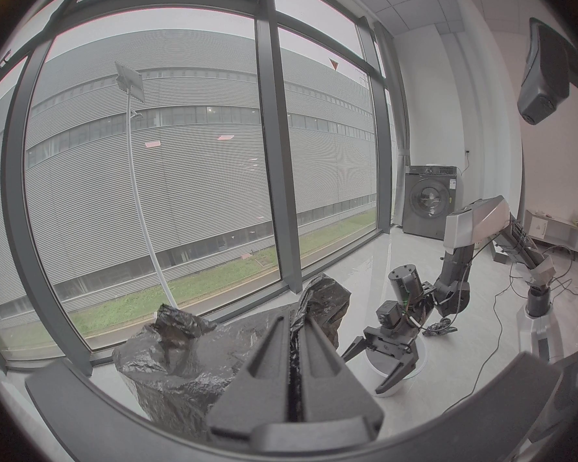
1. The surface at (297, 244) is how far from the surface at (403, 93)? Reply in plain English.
That's roughly 234.2 centimeters.
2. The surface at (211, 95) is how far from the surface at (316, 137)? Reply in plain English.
That's roughly 74.6 centimeters.
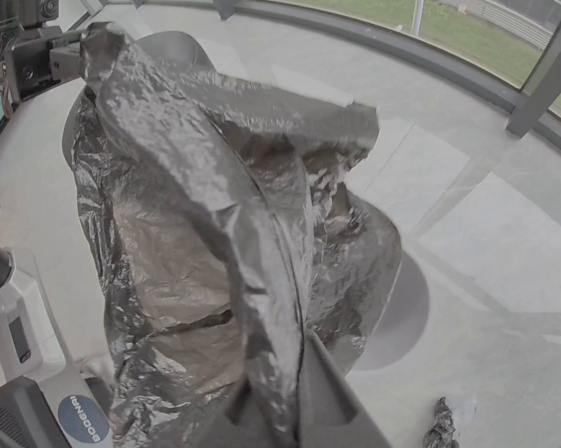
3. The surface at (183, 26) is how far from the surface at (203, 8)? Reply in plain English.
That's roughly 20.8 centimeters.
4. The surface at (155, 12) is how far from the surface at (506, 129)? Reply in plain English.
That's roughly 231.7 centimeters.
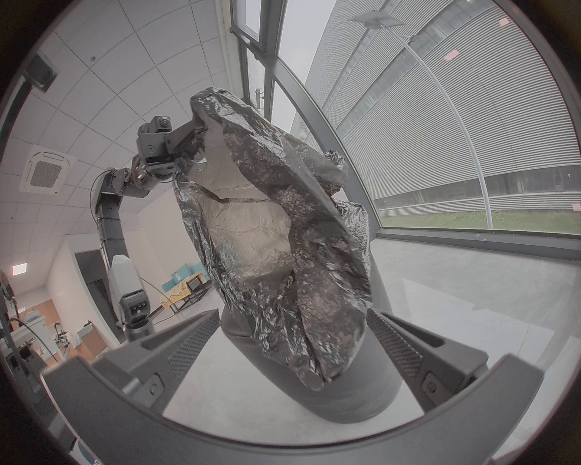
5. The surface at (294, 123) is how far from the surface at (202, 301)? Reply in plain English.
That's roughly 277.0 centimeters.
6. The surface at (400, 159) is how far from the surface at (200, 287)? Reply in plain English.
That's roughly 348.9 centimeters.
